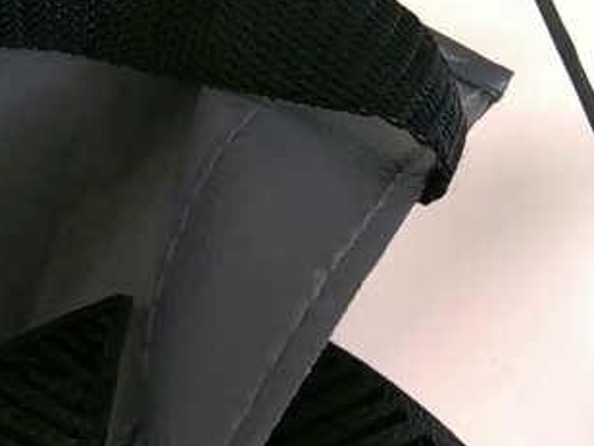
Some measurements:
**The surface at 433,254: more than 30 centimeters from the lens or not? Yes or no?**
yes

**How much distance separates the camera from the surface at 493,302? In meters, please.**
0.457 meters

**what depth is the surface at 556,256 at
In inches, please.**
19.4 inches

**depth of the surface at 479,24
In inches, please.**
20.5 inches

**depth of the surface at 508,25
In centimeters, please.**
53.4 centimeters

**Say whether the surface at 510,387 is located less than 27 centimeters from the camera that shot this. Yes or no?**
no

